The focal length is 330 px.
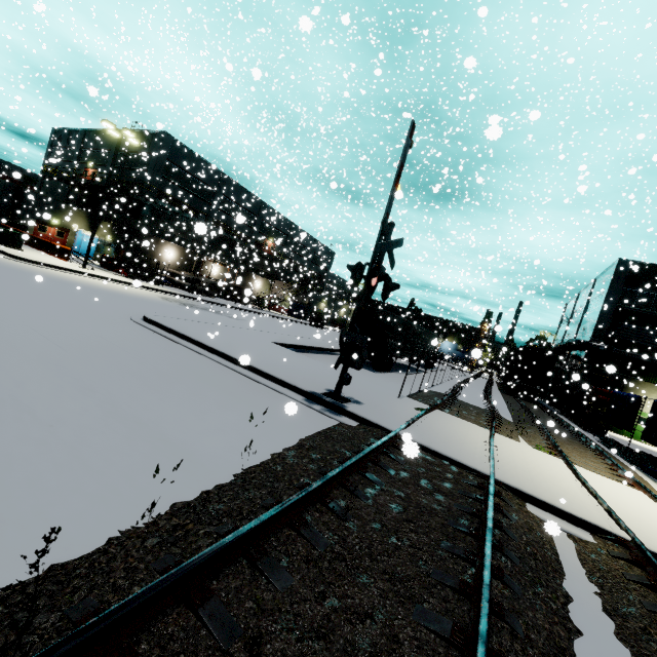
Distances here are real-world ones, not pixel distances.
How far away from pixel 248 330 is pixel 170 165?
1085 inches

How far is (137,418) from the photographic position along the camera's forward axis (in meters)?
5.18

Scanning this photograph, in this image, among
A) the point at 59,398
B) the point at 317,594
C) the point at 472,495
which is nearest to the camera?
the point at 317,594

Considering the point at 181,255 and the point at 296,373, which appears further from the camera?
the point at 181,255

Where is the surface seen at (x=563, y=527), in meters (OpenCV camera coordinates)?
(4.29, 3.64, 6.01)

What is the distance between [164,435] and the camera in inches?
193

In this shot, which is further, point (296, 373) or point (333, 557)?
point (296, 373)

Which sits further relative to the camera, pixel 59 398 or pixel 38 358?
pixel 38 358

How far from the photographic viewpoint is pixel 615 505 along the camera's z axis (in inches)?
301

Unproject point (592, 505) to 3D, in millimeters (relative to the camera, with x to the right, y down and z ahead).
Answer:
(5727, 3837, 7117)

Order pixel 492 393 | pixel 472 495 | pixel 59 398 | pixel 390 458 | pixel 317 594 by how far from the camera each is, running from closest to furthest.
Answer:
pixel 317 594
pixel 59 398
pixel 472 495
pixel 390 458
pixel 492 393

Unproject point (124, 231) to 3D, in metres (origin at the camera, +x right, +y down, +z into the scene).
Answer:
(-21.87, -10.41, 35.25)

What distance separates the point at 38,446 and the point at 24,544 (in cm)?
156

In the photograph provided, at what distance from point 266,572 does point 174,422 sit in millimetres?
3254

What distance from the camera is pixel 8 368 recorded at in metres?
5.49

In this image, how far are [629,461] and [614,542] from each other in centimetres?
1302

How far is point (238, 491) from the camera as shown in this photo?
4070mm

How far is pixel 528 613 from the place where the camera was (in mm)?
3516

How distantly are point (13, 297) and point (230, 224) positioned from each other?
36638 mm

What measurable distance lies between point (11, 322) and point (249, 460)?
7.28m

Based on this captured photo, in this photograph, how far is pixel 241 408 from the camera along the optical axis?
7027 mm

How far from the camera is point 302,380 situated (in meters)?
10.2

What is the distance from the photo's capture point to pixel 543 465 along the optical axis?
9.20m
